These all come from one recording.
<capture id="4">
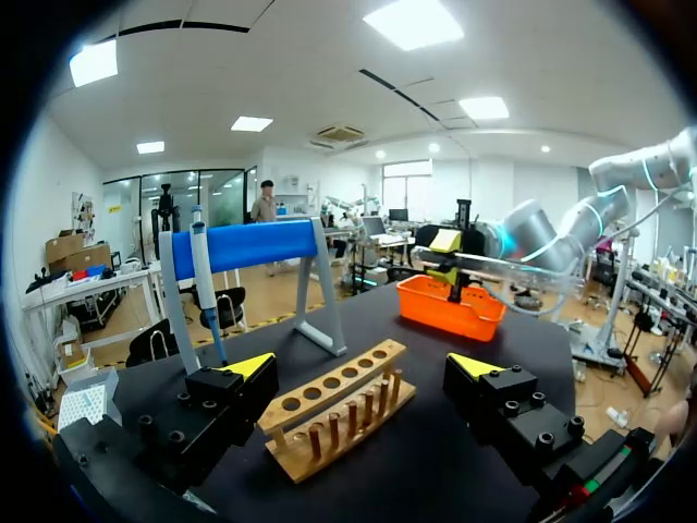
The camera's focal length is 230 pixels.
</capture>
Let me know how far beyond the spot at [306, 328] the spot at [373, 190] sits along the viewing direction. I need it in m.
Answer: about 5.94 meters
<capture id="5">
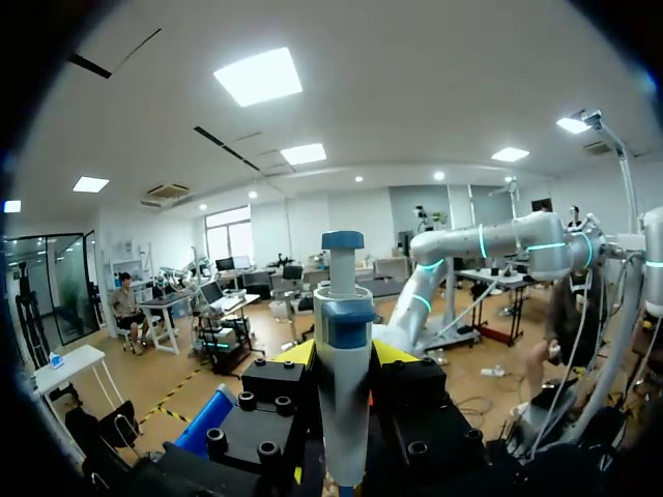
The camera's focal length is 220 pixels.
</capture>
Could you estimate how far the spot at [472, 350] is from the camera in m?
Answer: about 1.92 meters
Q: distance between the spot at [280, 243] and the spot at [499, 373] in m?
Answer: about 5.13 meters
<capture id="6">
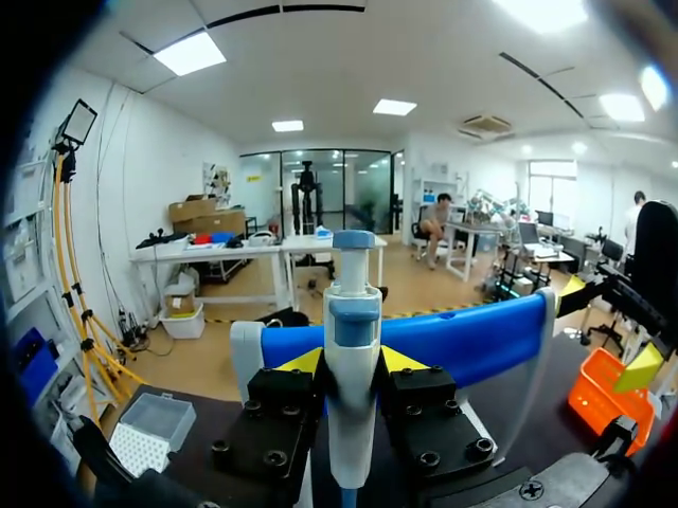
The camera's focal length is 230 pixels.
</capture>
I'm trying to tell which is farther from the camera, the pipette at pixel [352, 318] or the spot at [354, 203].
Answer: the spot at [354, 203]
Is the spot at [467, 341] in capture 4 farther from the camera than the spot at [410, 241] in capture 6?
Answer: no
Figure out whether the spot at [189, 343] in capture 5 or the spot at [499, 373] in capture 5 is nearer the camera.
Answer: the spot at [499, 373] in capture 5
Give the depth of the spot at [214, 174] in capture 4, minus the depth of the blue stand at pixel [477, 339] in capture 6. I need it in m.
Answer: 4.37 meters
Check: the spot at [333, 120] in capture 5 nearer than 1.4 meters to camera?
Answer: no
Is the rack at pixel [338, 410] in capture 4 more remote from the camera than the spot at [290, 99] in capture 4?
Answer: no
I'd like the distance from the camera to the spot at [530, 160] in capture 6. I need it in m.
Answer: about 4.10 meters
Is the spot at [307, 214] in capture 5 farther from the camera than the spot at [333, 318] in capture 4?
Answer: yes
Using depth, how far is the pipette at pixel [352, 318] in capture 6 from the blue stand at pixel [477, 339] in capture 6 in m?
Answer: about 0.13 meters
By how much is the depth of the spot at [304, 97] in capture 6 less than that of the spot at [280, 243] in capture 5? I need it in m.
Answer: 2.73 meters
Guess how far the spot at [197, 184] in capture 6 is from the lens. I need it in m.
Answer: about 2.99 meters
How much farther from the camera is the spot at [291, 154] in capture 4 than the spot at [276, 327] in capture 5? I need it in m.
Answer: 1.12 meters
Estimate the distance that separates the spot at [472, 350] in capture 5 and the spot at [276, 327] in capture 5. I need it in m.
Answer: about 2.89 meters
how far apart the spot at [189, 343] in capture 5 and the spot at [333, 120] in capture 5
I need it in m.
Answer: about 3.68 meters
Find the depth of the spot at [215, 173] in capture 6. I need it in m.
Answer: about 3.56 meters
